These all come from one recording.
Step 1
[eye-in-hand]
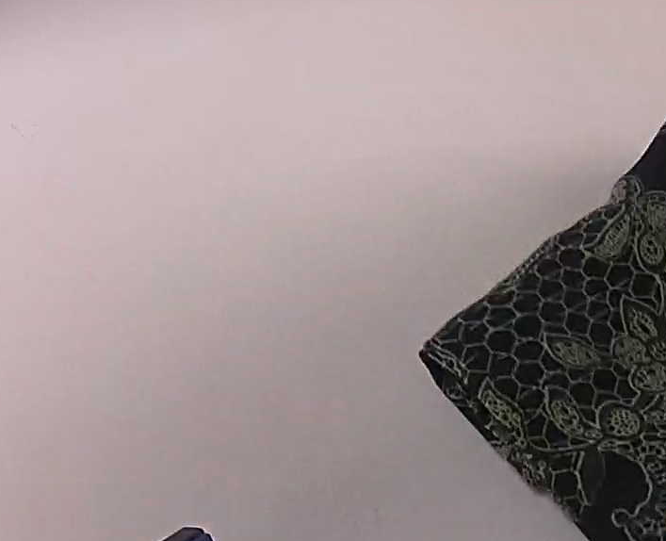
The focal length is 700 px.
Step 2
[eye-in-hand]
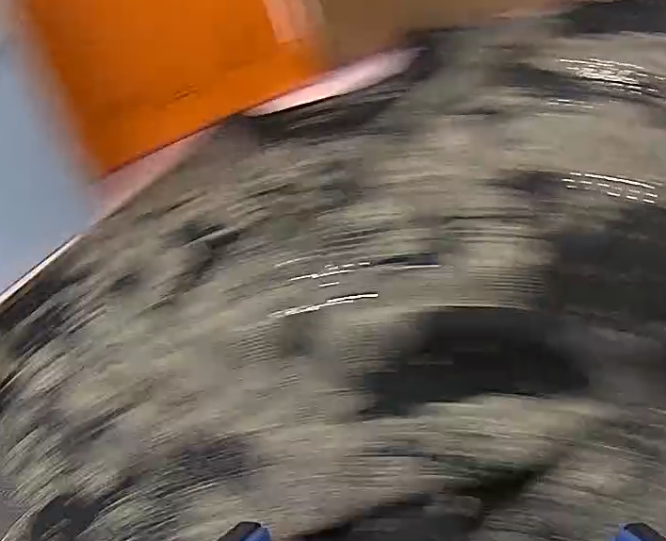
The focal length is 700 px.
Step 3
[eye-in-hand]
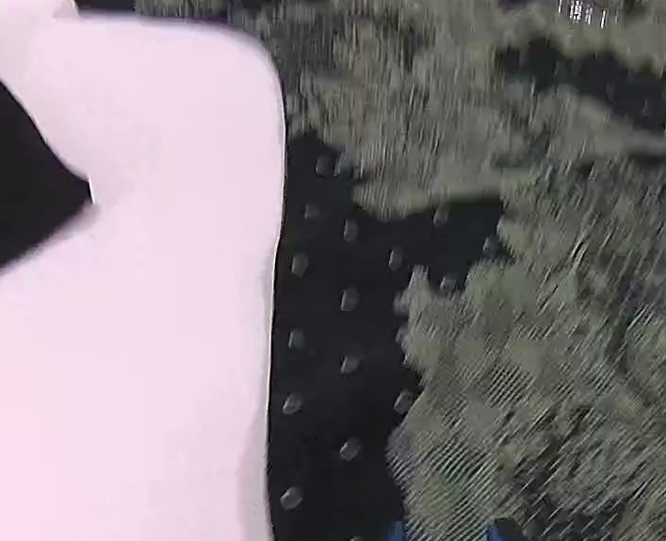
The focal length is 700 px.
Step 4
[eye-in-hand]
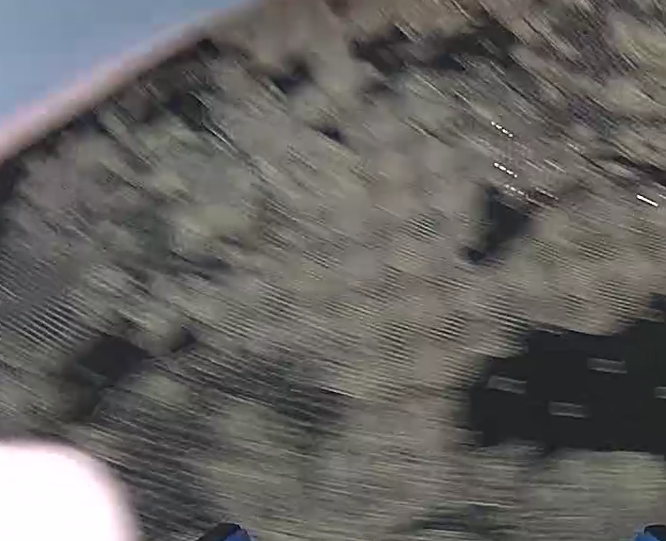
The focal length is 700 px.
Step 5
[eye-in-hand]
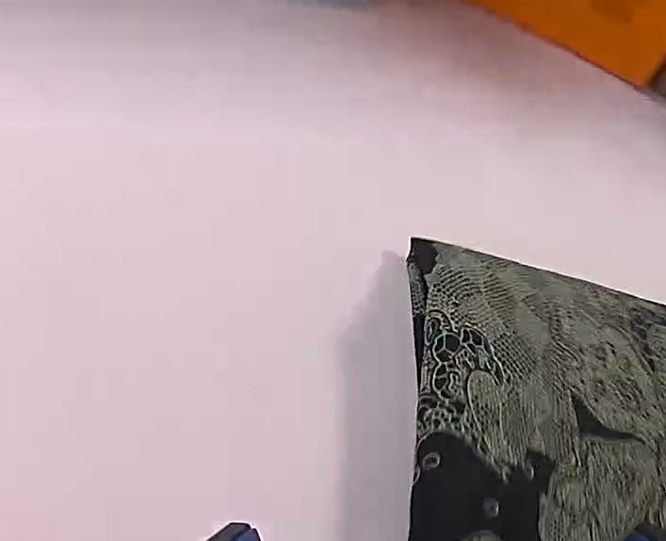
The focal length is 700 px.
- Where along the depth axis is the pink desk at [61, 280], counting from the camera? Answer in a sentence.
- The pink desk at [61, 280] sits 0.180 m from the camera.
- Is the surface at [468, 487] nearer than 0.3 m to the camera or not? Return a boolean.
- true
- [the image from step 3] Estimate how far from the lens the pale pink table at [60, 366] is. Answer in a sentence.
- The picture puts the pale pink table at [60, 366] at a depth of 0.203 m.
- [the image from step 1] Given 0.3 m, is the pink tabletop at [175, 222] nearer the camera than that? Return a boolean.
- true
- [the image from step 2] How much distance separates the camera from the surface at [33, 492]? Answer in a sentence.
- The picture puts the surface at [33, 492] at a depth of 0.279 m.
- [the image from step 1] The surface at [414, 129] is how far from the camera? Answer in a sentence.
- The distance between the lens and the surface at [414, 129] is 0.207 m.
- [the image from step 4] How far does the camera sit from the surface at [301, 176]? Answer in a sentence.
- The surface at [301, 176] is at a depth of 0.273 m.
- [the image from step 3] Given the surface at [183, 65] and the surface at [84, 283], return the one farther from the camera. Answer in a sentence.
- Looking at the surface at [183, 65] and the surface at [84, 283], the one further back is the surface at [183, 65].
